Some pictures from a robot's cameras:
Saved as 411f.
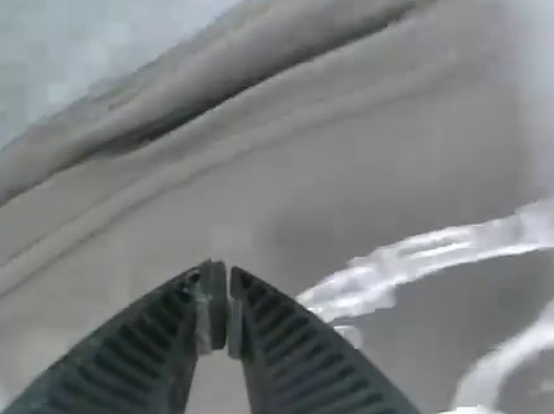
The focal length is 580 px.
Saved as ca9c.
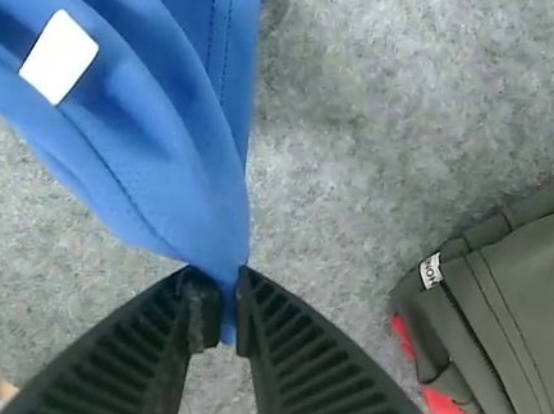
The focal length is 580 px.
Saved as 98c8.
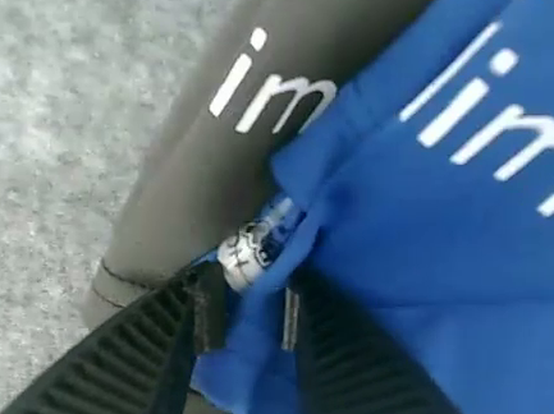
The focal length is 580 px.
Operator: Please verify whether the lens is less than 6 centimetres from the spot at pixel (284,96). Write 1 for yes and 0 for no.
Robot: 0
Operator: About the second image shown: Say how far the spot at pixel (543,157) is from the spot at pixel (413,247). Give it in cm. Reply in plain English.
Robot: They're about 7.1 centimetres apart.
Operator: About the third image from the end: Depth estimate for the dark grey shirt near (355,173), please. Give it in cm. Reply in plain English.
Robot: Close to 16.3 centimetres.
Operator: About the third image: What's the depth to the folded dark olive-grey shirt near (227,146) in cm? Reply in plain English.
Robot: 10.3 centimetres.
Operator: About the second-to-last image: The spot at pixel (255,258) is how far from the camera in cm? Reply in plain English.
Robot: I'd say 25.7 centimetres.
